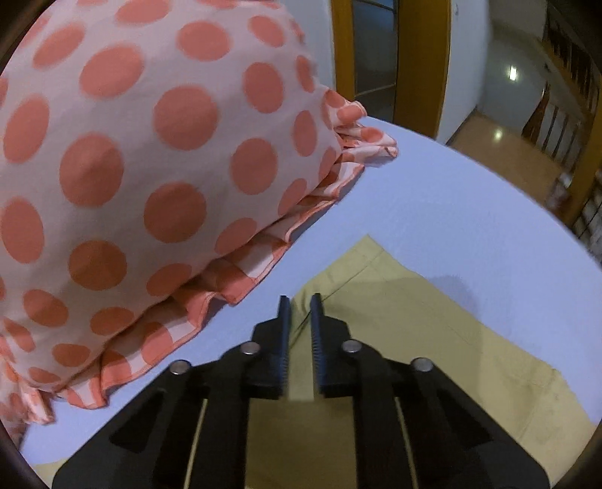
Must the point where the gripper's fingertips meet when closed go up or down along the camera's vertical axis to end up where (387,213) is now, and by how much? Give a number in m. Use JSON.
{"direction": "up", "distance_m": 0.061}

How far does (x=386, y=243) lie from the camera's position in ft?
0.510

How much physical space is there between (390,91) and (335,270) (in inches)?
52.93

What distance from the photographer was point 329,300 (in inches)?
5.26

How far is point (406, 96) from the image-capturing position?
1.035m

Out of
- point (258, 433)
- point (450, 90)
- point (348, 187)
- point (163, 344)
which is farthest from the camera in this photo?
point (450, 90)

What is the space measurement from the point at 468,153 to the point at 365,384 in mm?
2248

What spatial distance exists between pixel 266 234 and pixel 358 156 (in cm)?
12.4

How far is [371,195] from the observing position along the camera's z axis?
0.618 ft

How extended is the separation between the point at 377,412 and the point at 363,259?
0.359 ft

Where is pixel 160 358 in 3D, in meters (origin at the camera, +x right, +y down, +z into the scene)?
(-0.087, 0.070, 0.111)

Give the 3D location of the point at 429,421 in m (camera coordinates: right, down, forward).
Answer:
(0.035, 0.049, 0.042)

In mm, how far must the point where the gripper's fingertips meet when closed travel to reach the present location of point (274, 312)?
17

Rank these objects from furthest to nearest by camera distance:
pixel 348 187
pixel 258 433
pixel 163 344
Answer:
1. pixel 348 187
2. pixel 163 344
3. pixel 258 433

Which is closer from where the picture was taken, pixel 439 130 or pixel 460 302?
pixel 460 302

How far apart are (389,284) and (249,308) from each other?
0.289ft

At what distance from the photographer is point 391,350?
0.363 feet

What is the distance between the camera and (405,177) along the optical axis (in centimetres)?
20.2

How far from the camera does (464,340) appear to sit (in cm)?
10.5

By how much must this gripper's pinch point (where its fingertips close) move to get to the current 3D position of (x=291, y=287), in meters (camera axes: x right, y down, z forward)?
(-0.007, -0.010, 0.013)

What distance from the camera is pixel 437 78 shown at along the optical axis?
2.727 ft

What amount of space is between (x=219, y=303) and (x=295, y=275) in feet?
0.172

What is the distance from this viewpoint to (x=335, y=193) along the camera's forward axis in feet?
0.611

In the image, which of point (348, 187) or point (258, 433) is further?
point (348, 187)

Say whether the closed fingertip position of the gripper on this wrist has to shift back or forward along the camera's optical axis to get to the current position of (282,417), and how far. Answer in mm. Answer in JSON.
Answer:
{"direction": "back", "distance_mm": 35}

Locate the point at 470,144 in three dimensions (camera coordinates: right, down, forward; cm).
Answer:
(165.3, -98.2, 165.1)

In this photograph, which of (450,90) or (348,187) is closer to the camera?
(348,187)
